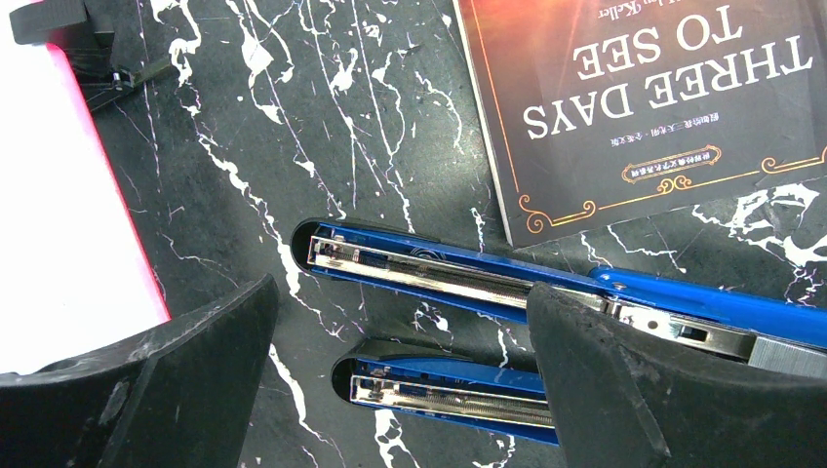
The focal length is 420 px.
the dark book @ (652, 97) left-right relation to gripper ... right
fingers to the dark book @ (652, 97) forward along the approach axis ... 7.3 centimeters
